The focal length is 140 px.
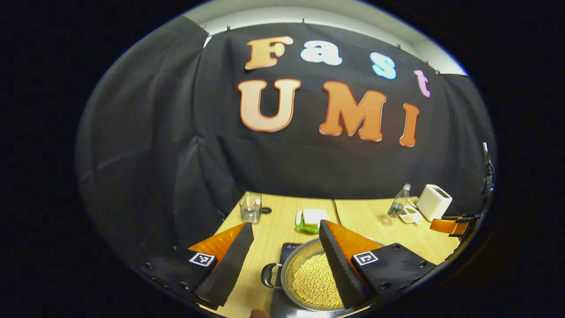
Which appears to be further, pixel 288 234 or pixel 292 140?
pixel 292 140

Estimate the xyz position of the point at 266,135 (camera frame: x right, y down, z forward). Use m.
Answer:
(-0.071, -0.126, 0.618)

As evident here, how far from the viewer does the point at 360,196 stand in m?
0.639

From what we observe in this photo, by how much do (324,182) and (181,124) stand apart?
31.68 inches

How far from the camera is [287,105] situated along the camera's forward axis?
22.30 inches

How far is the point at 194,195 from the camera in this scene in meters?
0.675

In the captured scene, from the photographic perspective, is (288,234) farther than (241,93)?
No

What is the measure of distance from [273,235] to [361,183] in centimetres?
49.1

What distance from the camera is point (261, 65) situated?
1.722ft

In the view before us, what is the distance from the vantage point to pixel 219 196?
78.0 centimetres

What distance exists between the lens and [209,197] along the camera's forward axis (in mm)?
782

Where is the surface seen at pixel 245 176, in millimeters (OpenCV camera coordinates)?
(-186, 93, 694)

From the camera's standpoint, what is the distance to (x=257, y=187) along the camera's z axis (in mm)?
697

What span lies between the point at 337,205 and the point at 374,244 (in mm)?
582

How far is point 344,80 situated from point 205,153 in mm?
822

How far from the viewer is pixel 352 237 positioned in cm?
8.7

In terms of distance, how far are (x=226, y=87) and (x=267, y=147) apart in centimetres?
40.8

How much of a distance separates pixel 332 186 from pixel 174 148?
32.26 inches

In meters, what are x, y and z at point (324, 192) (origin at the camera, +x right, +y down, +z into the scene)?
(0.207, 0.182, 0.660)

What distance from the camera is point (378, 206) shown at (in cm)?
56.4
